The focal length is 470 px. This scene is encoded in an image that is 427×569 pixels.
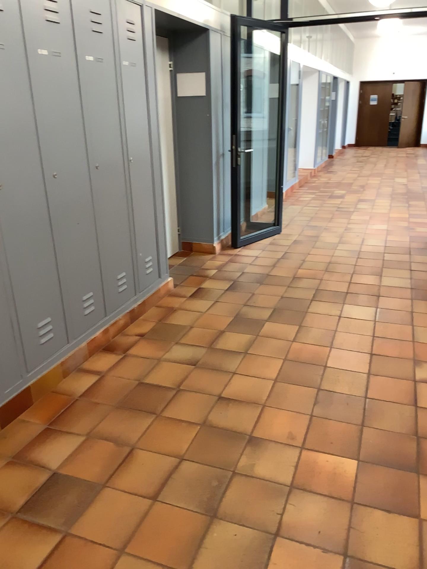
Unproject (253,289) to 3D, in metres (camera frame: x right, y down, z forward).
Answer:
(0.35, 0.09, 4.07)

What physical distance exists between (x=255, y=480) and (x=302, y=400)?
0.64 metres

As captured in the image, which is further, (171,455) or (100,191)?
(100,191)

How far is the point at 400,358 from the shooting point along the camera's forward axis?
2910 millimetres

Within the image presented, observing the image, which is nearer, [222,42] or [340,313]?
[340,313]

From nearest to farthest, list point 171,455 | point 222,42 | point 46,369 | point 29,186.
point 171,455, point 29,186, point 46,369, point 222,42

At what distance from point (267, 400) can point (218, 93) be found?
337cm

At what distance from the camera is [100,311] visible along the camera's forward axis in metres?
3.18

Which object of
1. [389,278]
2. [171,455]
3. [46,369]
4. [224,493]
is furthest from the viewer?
[389,278]

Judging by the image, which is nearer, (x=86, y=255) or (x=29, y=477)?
(x=29, y=477)

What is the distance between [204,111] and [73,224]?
2.46 meters

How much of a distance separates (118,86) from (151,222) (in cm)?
102

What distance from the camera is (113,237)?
127 inches

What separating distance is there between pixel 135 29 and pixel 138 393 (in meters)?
2.38

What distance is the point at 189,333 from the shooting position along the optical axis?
10.8ft

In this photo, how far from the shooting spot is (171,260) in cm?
485

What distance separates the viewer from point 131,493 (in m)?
1.93

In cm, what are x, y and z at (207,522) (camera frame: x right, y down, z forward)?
(-2, 93, 179)

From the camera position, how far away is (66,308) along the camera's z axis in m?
2.82

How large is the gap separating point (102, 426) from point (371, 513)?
4.23 feet

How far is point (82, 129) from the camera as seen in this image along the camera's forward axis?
2.77 meters

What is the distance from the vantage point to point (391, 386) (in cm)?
261

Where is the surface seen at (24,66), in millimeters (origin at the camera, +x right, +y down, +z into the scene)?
(-910, -1024, 2283)
